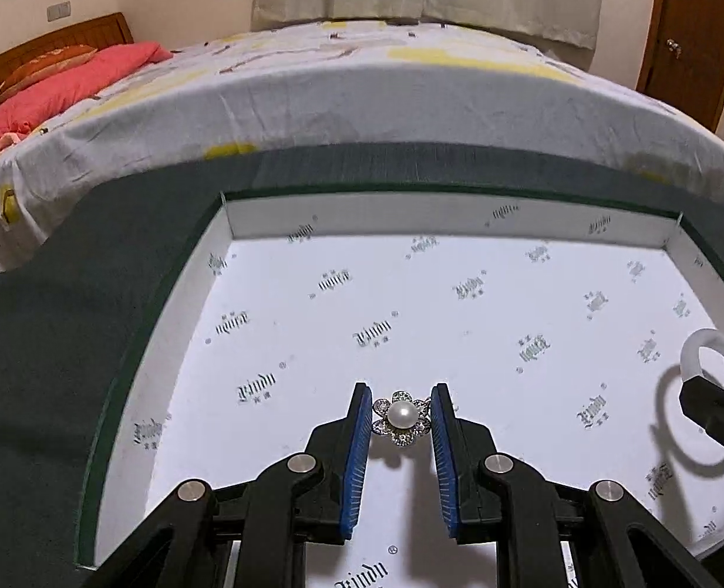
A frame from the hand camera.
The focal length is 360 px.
Input: Tell me the distance between the camera and the surface at (x=159, y=312).
Output: 14.7 centimeters
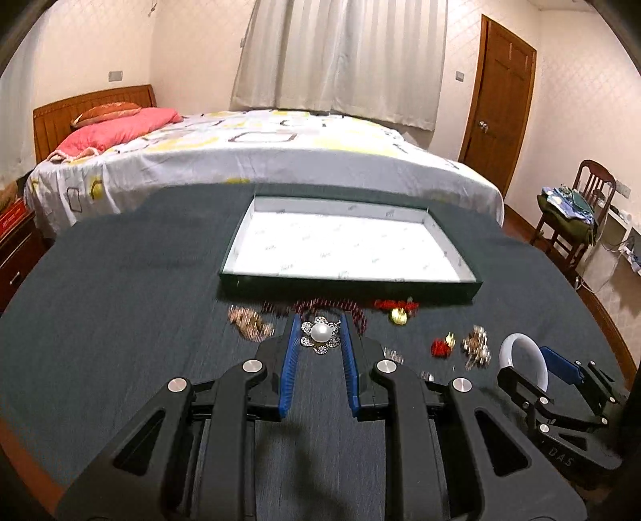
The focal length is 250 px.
Input: Tell me the distance between the camera and the surface at (x=301, y=200).
Output: 42.0 centimeters
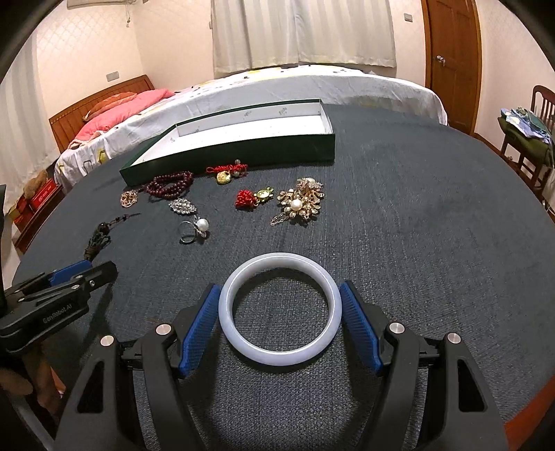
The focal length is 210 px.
Input: Tell me the distance between the camera and the surface at (x=132, y=320).
Output: 12.4 centimeters
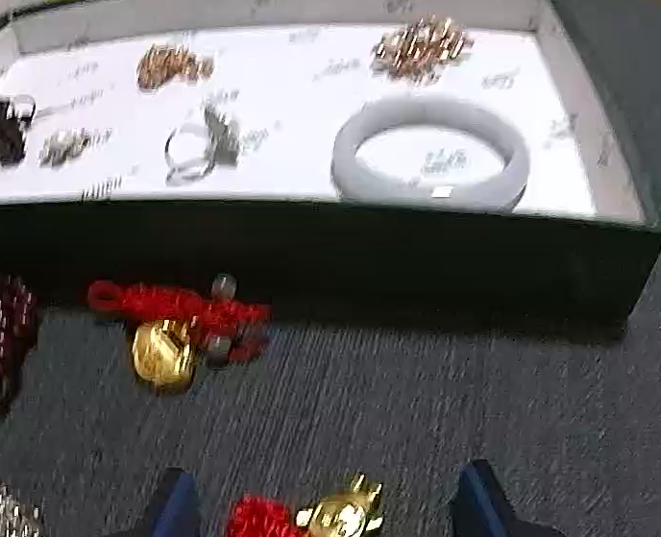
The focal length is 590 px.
Input: Tell me the distance between the camera and the surface at (x=303, y=288).
Output: 15.9 centimeters
